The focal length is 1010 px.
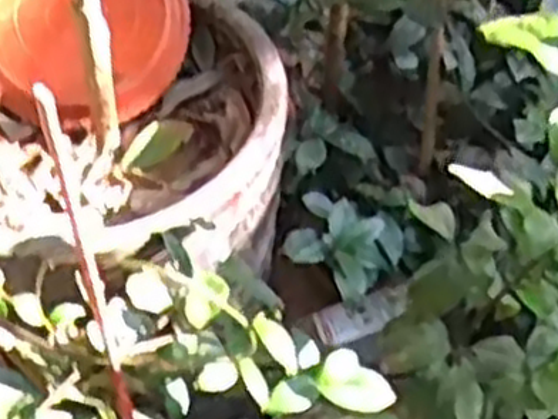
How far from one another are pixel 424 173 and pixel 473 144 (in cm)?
5.7

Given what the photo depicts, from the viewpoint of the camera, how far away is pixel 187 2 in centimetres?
88.3

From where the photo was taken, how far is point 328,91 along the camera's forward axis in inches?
42.92

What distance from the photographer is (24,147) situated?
830mm

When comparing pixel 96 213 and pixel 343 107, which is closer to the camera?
pixel 96 213

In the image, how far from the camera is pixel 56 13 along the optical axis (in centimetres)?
85.7

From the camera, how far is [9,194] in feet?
2.601

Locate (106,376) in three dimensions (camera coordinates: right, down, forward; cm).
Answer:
(-10.4, 10.0, 60.5)

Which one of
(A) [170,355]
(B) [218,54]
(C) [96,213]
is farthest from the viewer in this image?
(B) [218,54]

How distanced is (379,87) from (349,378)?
0.541m

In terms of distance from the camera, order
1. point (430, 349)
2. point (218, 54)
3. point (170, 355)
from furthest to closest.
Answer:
point (218, 54)
point (430, 349)
point (170, 355)

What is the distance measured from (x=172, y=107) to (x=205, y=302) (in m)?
0.317

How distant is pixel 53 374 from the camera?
0.593 m

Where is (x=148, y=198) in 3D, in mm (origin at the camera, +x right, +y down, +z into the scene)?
(-102, -8, 790)

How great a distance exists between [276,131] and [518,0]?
556 mm

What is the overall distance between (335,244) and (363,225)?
3.1 cm

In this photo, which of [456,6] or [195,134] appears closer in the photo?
[195,134]

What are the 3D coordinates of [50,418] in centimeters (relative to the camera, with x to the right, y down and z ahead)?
(-13.1, 12.0, 57.8)

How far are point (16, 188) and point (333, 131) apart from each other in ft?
1.166

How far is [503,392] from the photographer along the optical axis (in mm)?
664

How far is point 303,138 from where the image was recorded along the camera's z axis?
1011mm

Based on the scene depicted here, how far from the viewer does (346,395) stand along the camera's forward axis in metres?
0.599

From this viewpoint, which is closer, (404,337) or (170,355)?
(170,355)
